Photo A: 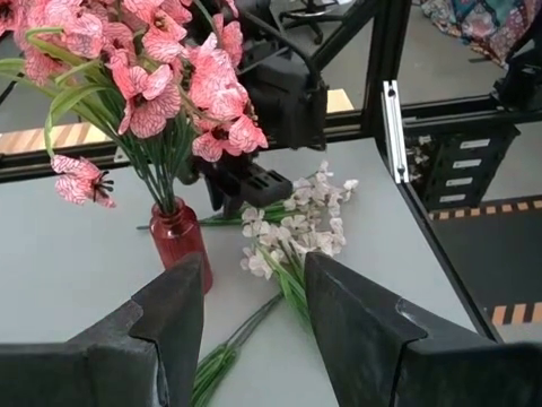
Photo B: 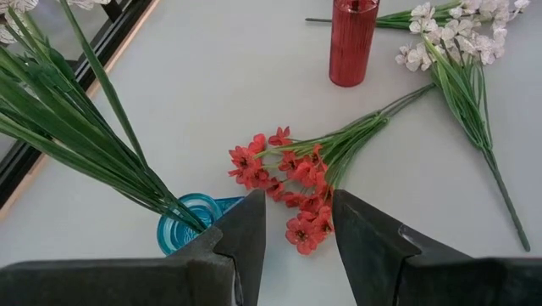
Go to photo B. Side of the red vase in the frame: right.
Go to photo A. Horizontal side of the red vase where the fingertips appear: right
